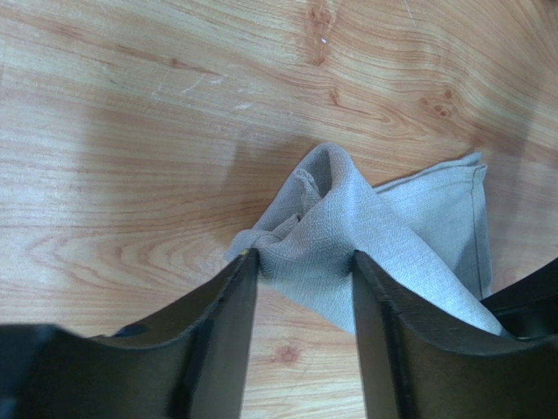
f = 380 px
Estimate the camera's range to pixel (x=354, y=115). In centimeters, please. It's roughly 19.4 cm from the lens.
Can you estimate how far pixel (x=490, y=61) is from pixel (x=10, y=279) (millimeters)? Roughly 271 mm in a straight line.
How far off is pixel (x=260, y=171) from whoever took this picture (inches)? Pixel (x=260, y=171) sits about 7.1 in away.
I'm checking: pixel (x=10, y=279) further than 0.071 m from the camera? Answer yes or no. yes
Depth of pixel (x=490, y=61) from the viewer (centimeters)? 22.3 cm or so.
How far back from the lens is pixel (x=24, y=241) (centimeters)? 15.0 cm, roughly.
